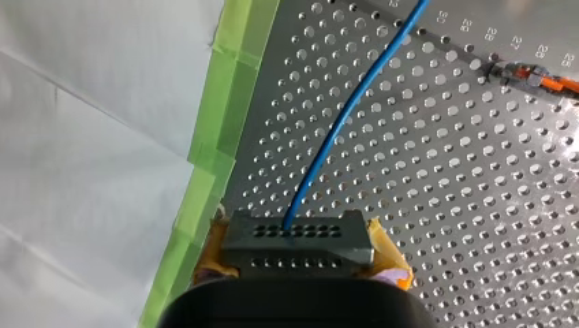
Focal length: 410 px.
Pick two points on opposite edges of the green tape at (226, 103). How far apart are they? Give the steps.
Real size ~ 4.8 cm
Edge pixels: (189, 157), (231, 169)
Apparent size = sqrt((231 - 189)**2 + (169 - 157)**2) = 44 px
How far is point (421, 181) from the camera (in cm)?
37.0
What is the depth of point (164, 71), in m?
0.417
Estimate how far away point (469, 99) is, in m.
0.341
